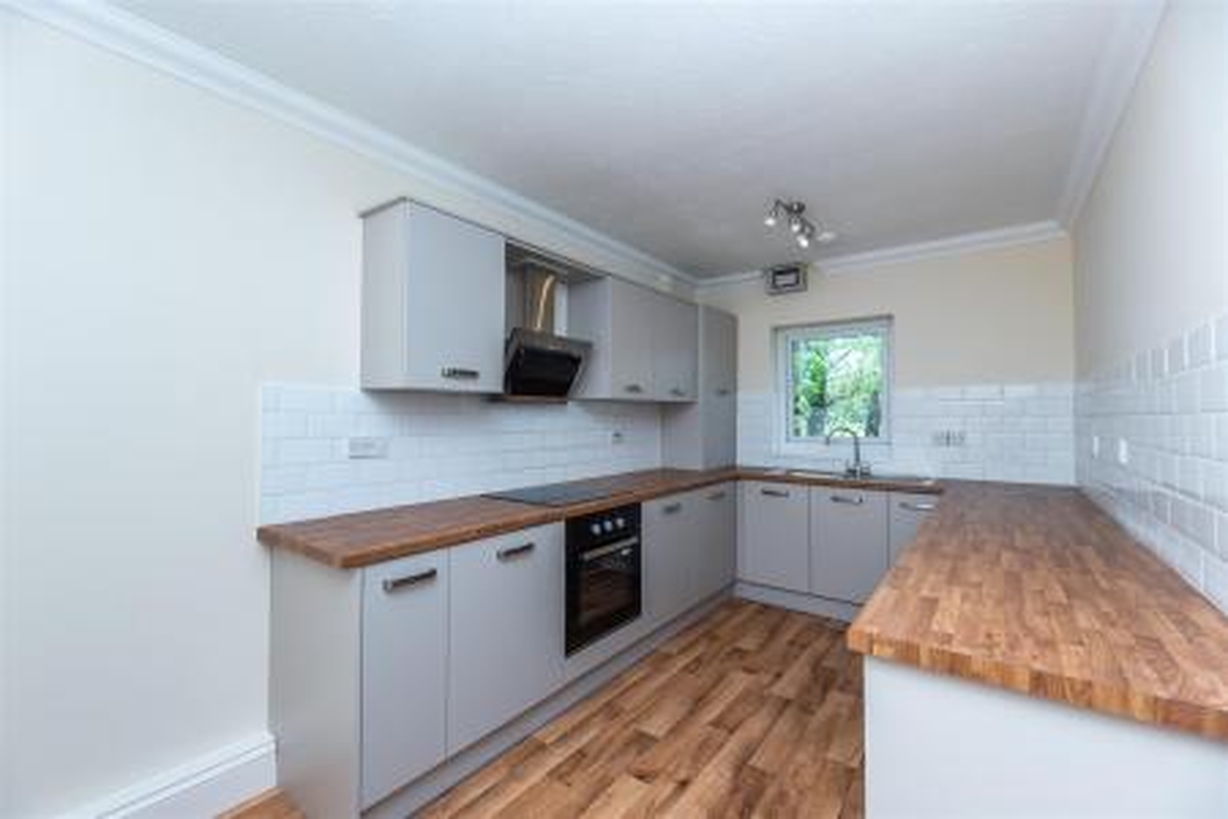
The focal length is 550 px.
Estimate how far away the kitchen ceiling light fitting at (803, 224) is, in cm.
284.0
